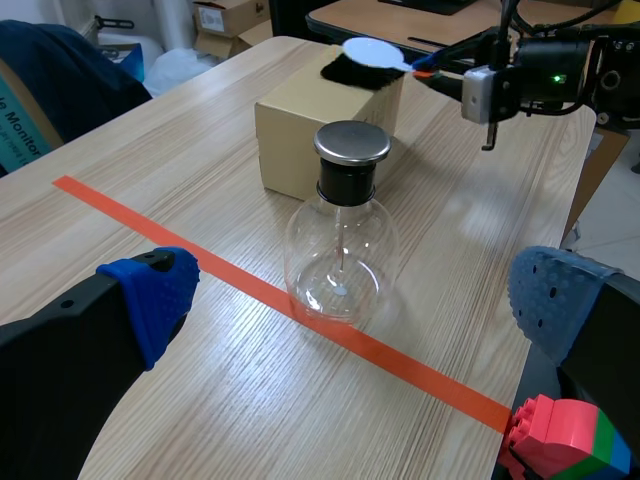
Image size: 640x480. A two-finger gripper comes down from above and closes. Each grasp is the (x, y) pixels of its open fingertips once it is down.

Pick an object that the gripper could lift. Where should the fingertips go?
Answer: [[305, 160], [398, 196]]

